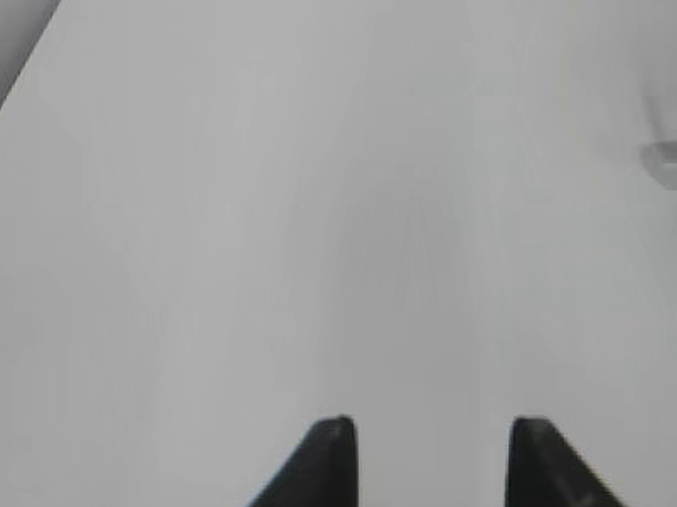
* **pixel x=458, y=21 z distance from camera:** 49 cm
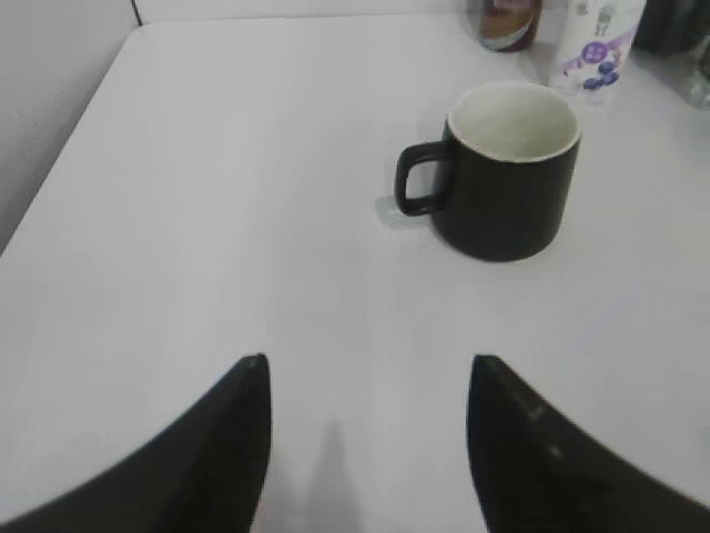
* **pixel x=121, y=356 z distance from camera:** 32 cm
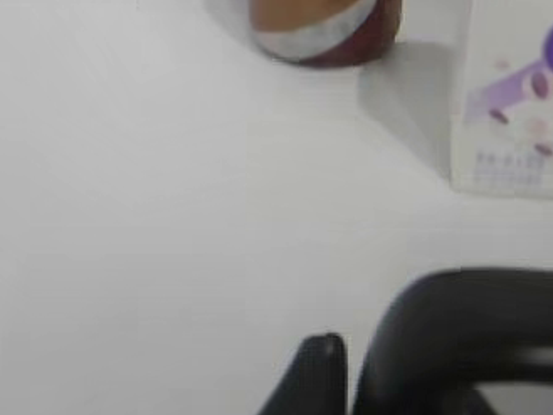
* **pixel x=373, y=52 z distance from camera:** 29 cm
